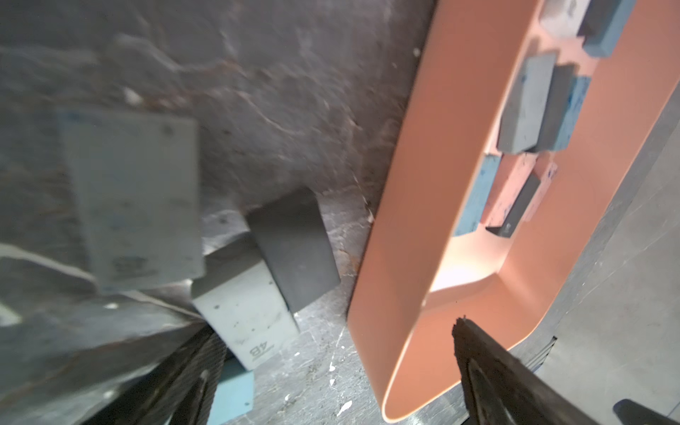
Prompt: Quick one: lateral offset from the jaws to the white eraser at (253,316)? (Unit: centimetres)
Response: 3.1 to the left

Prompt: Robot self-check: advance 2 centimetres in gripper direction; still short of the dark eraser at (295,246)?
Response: no

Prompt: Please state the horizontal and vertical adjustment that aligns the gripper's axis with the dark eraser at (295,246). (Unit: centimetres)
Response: 1.6 to the left, 3.6 up

